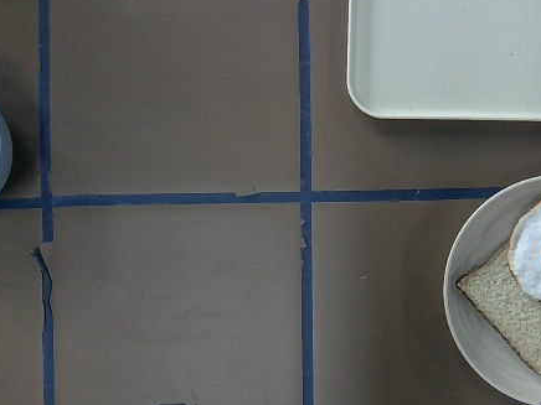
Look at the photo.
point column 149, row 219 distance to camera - 53.9 centimeters
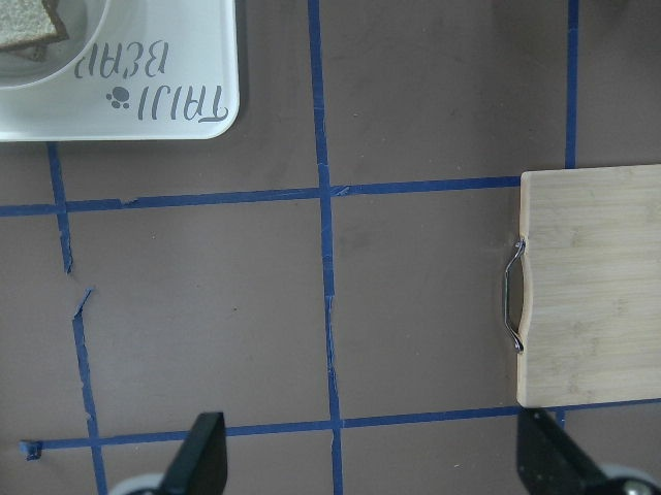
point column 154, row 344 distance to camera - 47.0 centimeters
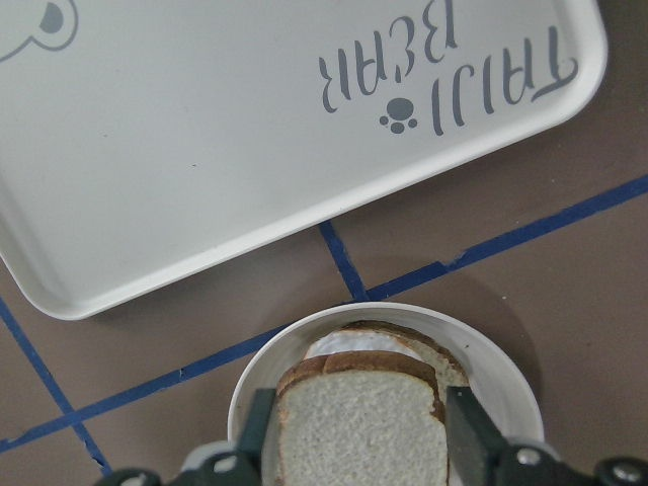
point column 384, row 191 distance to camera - 27.0 centimeters
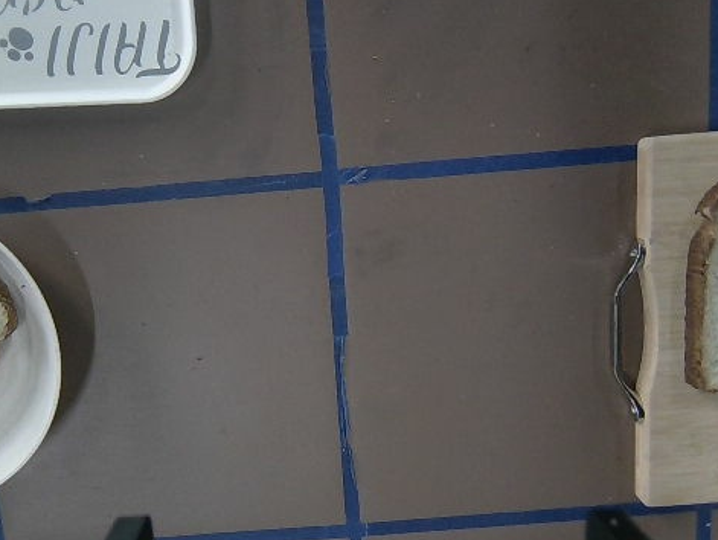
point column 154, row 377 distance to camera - 45.5 centimeters
